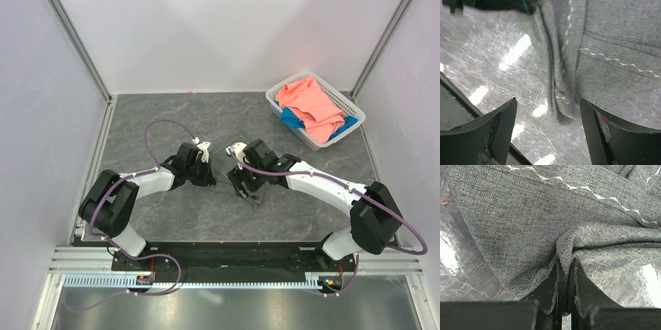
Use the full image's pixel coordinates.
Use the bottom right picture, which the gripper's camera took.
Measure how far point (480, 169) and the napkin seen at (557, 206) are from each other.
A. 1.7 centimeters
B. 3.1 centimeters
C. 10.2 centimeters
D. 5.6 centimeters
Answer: D. 5.6 centimeters
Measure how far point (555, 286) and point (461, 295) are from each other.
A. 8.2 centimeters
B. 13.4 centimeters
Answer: A. 8.2 centimeters
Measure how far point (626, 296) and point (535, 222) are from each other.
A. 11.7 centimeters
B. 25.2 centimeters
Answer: A. 11.7 centimeters
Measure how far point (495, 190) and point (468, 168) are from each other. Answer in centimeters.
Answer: 1.9 centimeters
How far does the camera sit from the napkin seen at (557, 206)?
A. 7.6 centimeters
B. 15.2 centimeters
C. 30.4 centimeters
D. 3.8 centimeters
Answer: B. 15.2 centimeters
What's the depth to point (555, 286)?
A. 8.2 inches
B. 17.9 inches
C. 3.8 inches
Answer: C. 3.8 inches
